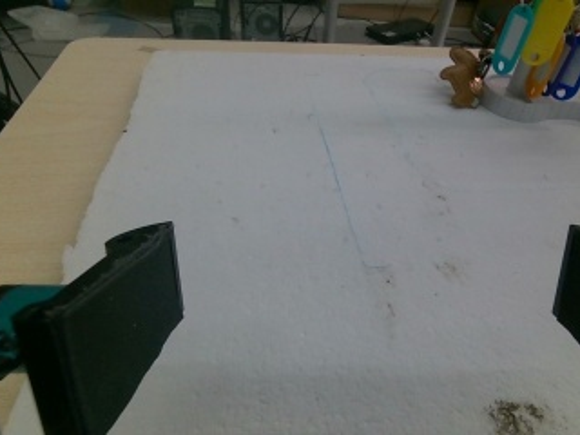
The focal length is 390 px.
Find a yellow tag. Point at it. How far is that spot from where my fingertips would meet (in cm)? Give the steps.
Where the fingertips would meet: pixel (361, 243), depth ≈ 11.4 cm
Yellow tag: pixel (553, 22), depth ≈ 27.5 cm
Forward = object depth − fingertip depth = 27.5 − 11.4 = 16.1 cm
Right of the fingertips ≈ 14.9 cm
Down from the fingertips ≈ -14.5 cm
Straight-line distance = √(forward² + right² + down²) = √(16.1² + 14.9² + (-14.5)²) = 26.3 cm
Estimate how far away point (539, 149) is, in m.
0.291
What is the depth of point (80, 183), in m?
0.251
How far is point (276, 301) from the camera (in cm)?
17.6
